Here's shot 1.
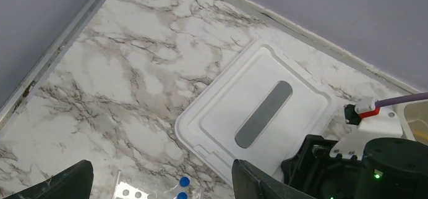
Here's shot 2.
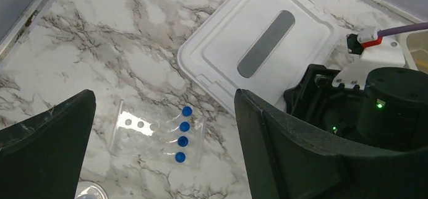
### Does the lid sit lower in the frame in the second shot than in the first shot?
no

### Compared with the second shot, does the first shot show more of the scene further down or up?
up

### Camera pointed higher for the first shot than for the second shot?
yes

